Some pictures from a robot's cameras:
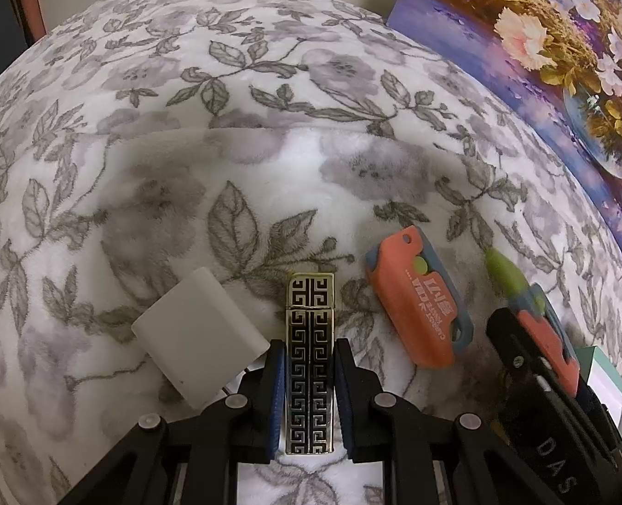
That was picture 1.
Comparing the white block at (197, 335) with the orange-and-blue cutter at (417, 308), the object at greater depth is the orange-and-blue cutter.
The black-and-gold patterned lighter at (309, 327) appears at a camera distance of 11.8 cm.
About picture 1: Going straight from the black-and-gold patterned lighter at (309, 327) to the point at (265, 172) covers 8.8 cm.
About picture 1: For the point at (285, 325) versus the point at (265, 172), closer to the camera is the point at (285, 325).
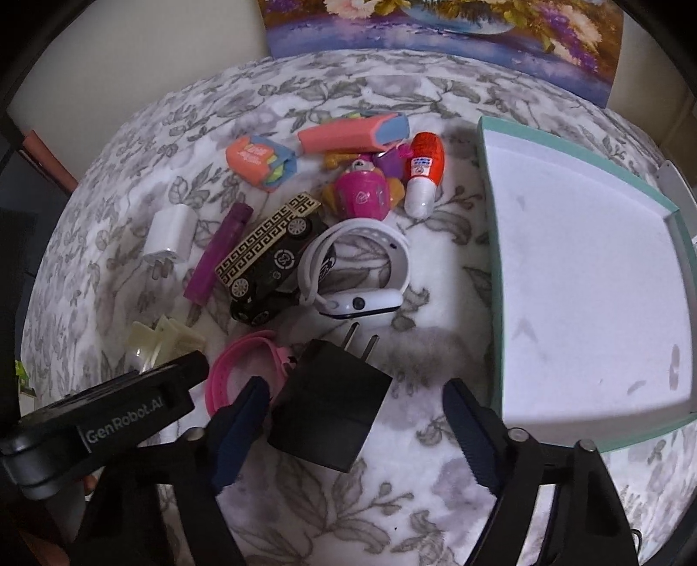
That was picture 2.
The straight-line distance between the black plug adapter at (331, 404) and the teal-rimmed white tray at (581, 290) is 17.3 cm.
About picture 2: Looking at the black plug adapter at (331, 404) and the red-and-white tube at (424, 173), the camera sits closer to the black plug adapter.
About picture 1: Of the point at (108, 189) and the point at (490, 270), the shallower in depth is the point at (108, 189).
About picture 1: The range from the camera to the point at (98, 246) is 12.0 cm.
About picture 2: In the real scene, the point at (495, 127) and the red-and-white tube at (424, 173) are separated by 8.8 cm, point to point.
